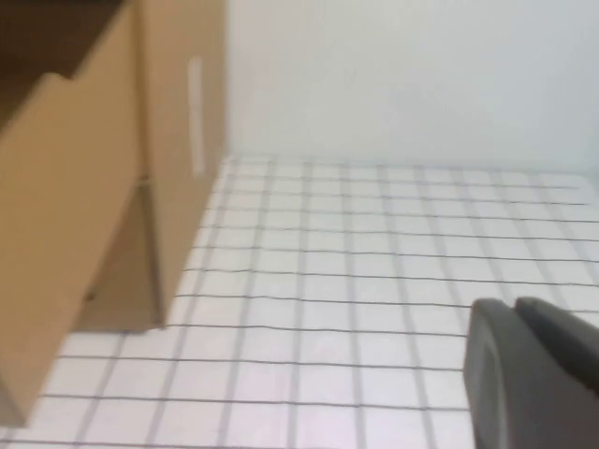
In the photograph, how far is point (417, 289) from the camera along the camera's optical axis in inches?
20.94

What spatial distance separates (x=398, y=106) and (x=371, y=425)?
438 mm

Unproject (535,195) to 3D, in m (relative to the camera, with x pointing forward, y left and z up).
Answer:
(0.692, -0.296, 0.044)

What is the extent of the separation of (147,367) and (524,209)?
0.463 m

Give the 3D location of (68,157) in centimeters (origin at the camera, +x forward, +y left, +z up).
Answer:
(27.3, 10.7, 3.5)

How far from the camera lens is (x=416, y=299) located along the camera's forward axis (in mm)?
520

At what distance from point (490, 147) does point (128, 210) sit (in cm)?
50.6

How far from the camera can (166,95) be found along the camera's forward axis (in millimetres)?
424

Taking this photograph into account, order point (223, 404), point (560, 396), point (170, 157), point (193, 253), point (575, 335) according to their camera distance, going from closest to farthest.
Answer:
point (560, 396), point (575, 335), point (223, 404), point (170, 157), point (193, 253)

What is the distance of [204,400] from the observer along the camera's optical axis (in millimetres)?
416

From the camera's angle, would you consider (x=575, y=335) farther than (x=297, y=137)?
No

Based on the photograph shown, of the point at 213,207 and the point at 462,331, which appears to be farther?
the point at 213,207

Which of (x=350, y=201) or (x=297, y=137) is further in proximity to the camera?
(x=297, y=137)

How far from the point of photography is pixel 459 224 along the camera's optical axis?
634 millimetres

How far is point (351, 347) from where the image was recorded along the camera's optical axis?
18.32 inches

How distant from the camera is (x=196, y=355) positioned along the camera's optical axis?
45.4 cm

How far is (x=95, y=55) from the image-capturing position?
293 mm

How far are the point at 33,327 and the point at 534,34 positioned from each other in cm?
62.0

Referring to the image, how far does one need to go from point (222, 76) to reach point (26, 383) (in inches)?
19.07

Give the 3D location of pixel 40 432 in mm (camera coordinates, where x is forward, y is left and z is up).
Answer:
(391, 172, -139)

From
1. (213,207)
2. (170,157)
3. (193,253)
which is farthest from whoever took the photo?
(213,207)

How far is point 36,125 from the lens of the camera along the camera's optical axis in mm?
237

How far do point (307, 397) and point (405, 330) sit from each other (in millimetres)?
113
